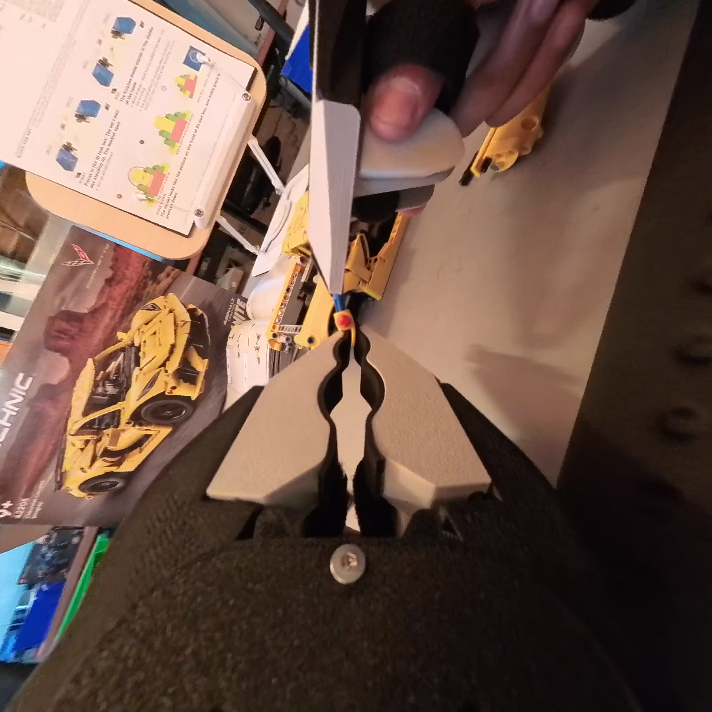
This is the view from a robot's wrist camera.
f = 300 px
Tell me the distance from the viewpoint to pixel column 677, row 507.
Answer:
Around 77 millimeters
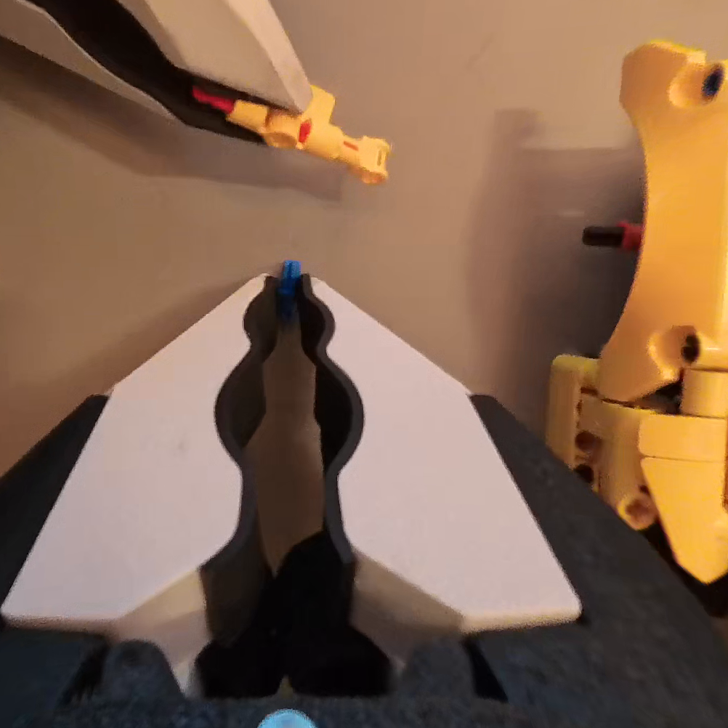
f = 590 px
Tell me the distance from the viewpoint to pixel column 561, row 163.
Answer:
Around 156 millimeters
